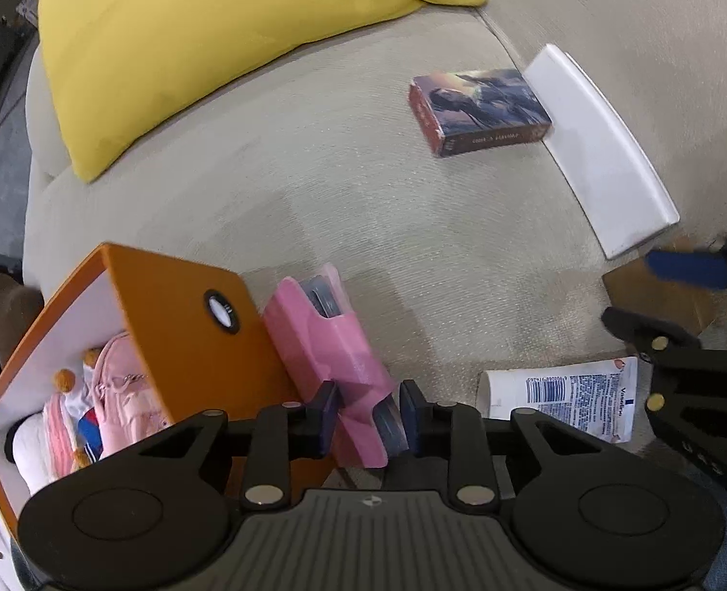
Query: the depth at the surface at (204, 67), in cm? Reply in plain English.
Result: Roughly 21.3 centimetres from the viewpoint.
Query: what is distance of the surface at (320, 186) to the camera
(Unit: cm) Reply in plain English.
Result: Somewhere near 21.4 centimetres.
Query: Point to the beige sofa, then give the depth in cm.
Result: (369, 223), 20.7 centimetres
